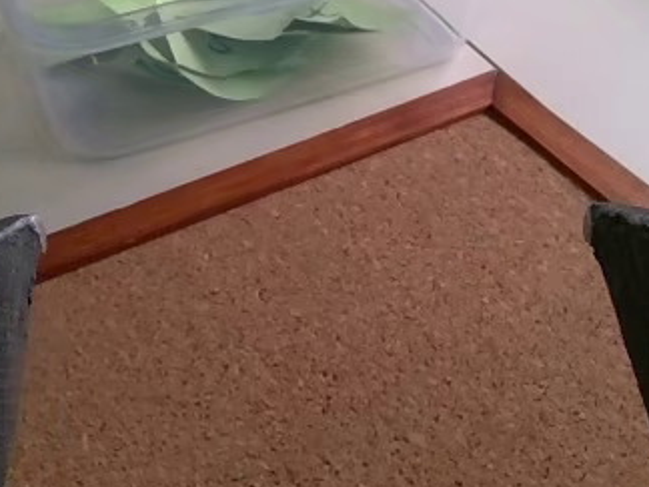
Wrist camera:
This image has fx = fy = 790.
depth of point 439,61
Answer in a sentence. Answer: From where the picture was taken, point 439,61 is about 34.1 cm away.
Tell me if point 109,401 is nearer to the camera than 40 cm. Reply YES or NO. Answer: YES
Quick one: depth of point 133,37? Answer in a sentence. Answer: The picture puts point 133,37 at a depth of 25.5 cm.
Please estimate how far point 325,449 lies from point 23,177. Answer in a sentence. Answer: The 3D distance between point 325,449 and point 23,177 comes to 15.4 cm.
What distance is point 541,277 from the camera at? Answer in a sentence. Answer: Relative to the camera, point 541,277 sits at a depth of 26.1 cm.
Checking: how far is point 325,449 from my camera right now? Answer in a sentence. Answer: Relative to the camera, point 325,449 sits at a depth of 21.6 cm.
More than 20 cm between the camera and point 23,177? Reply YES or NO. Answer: YES
